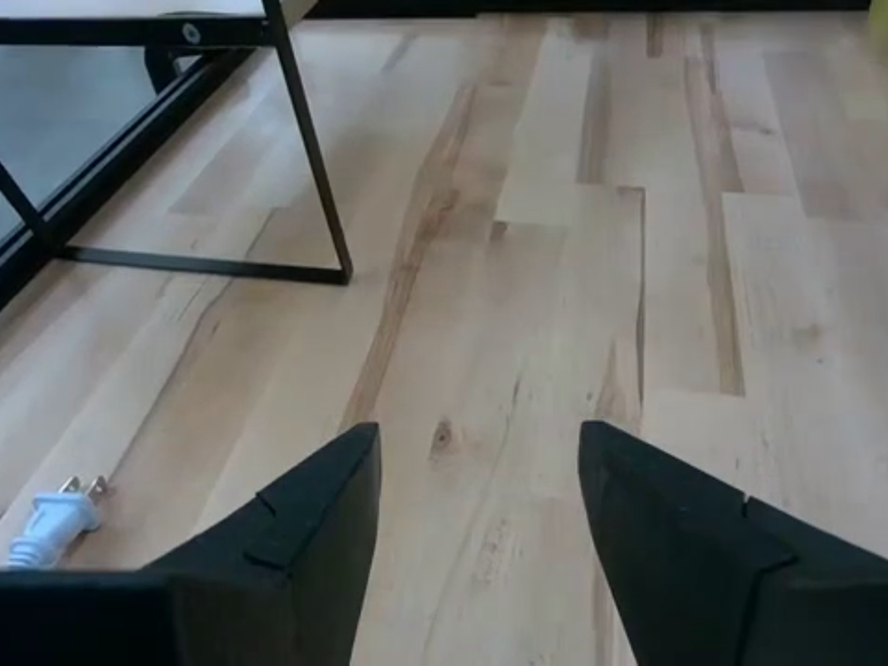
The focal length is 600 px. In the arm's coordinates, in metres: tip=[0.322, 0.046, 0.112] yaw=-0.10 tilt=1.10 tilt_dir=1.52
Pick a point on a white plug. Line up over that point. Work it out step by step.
White plug: at (63, 517)
Spot straight below the gripper: (497, 649)
Gap right in the image ~ -0.165 m
Gap up in the image ~ 0.046 m
Image right, in the arm's axes = (cos(yaw), sin(yaw)) = (cos(-0.10), sin(-0.10)) = (0.995, -0.100)
Image up, in the arm's axes = (-sin(yaw), cos(yaw)) = (0.100, 0.995)
Move = gap right * image right + gap up * image up = -0.165 * (0.995, -0.100) + 0.046 * (0.100, 0.995) = (-0.160, 0.062) m
Goal = tip + move = (0.322, 0.046) + (-0.160, 0.062) = (0.162, 0.108) m
Distance to move = sqrt((-0.160)**2 + 0.062**2) = 0.172 m
Already lined up (within 0.02 m)? 0.172 >= 0.02, so no
